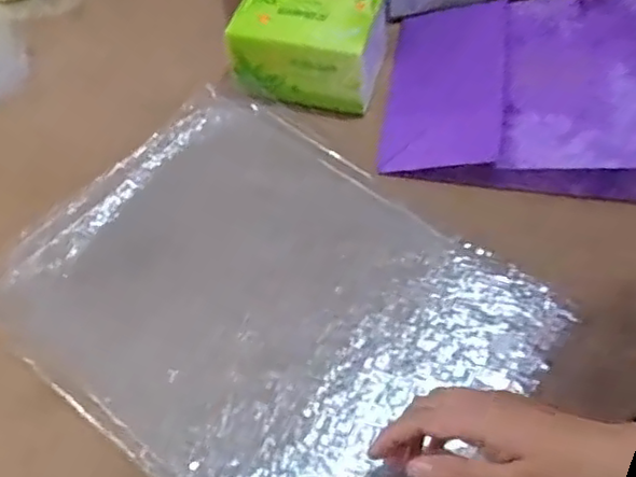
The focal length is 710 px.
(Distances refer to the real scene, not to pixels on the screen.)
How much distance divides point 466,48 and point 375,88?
9.6 centimetres

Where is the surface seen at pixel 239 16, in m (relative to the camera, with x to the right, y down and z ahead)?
(-0.071, -0.201, 0.642)

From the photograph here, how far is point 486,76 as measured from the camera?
636 mm

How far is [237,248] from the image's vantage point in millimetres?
592

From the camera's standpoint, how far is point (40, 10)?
2.457ft

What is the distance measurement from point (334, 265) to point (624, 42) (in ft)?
1.098

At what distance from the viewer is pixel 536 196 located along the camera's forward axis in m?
0.613

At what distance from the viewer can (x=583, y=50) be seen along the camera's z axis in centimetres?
64.9

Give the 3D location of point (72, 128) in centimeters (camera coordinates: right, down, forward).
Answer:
(-25.3, -11.4, 73.6)

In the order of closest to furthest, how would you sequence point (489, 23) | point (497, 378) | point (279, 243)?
point (497, 378) < point (279, 243) < point (489, 23)

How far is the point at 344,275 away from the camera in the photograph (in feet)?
1.916

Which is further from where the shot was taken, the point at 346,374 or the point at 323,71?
the point at 323,71

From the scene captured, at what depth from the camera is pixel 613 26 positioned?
25.57 inches

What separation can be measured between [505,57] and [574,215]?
158 mm

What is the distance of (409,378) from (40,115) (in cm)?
45.7

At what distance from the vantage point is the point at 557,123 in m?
0.611

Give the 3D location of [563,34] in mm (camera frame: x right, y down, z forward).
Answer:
(228, -189, 657)

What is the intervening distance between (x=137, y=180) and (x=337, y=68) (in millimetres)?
207

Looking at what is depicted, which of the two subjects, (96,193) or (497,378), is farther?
(96,193)

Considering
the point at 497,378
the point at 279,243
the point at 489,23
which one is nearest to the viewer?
the point at 497,378

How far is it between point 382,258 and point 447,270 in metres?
0.054

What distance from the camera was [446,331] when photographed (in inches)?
21.81
